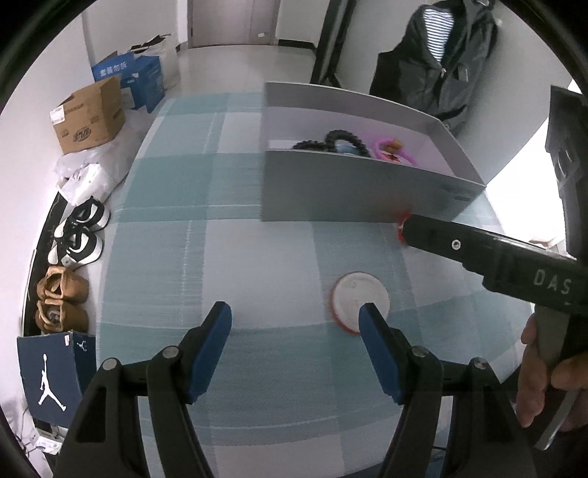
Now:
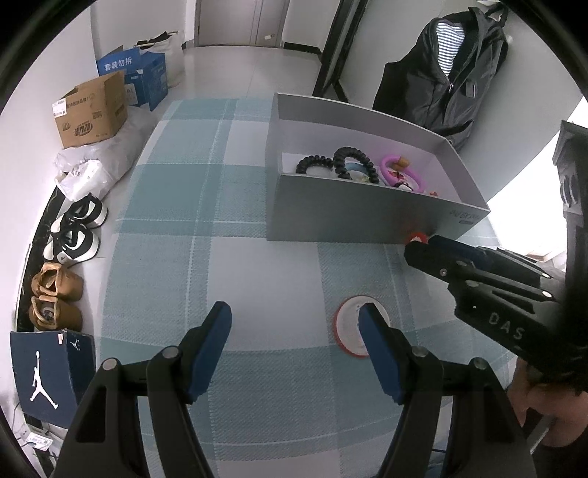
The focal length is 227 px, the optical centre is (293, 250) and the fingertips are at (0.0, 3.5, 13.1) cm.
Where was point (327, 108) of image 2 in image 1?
[317, 93]
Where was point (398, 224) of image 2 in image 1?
[392, 202]
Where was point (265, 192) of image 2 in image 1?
[259, 176]
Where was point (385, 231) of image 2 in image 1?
[379, 209]
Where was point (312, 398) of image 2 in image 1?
[310, 379]
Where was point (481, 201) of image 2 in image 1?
[476, 176]
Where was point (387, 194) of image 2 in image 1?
[379, 168]
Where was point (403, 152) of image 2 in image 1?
[396, 134]
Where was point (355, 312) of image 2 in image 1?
[352, 289]
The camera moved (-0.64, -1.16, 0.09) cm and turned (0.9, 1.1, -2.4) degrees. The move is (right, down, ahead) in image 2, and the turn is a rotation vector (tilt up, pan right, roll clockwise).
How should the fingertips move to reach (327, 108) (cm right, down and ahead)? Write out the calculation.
Same point in image 1: (317, 93)
Lens distortion: too large to triangulate
Estimated depth ~ 15.6 cm
Right of the camera ~ 2.7 cm
Down from the camera ~ -11.5 cm
From the fingertips = (right, down, depth) - fingertips = (2.7, -11.5, 15.6) - (0.0, 3.5, 13.1) = (2.7, -15.0, 2.5) cm
Between the fingers? no
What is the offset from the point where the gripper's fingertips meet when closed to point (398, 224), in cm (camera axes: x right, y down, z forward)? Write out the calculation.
Same point in image 1: (392, 202)
Lens distortion: too large to triangulate
Estimated depth ~ 14.6 cm
Right of the camera ~ 7.3 cm
Down from the camera ~ -1.8 cm
From the fingertips = (right, down, depth) - fingertips = (7.3, -1.8, 14.6) - (0.0, 3.5, 13.1) = (7.3, -5.3, 1.5) cm
Between the fingers? no
